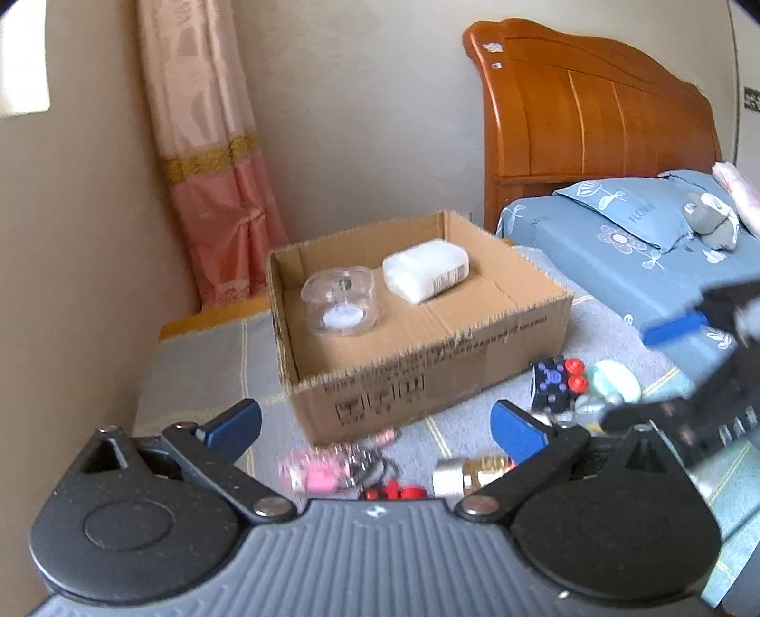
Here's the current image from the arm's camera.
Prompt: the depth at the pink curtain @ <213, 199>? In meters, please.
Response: 0.674m

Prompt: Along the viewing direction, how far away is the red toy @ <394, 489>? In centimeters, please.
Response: 21.6cm

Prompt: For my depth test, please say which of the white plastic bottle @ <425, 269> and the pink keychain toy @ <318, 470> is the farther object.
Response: the white plastic bottle

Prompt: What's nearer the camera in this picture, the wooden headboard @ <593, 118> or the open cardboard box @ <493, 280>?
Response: the open cardboard box

